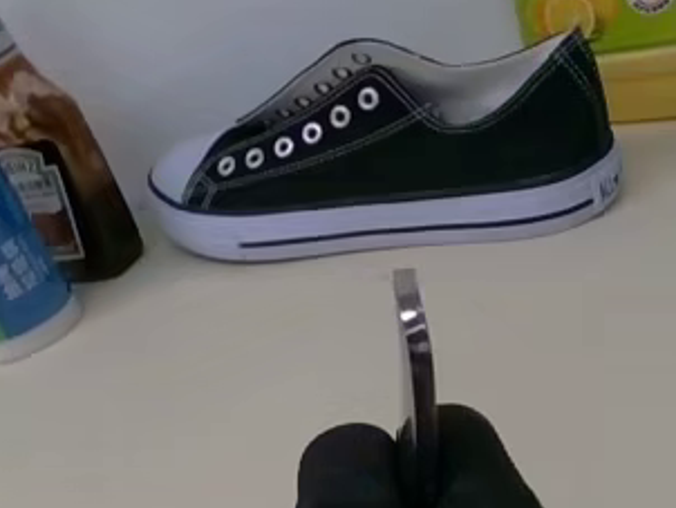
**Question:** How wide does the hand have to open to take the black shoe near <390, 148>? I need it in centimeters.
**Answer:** 9.9 cm wide.

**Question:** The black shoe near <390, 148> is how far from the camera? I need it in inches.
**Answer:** Estimated at 17.2 in.

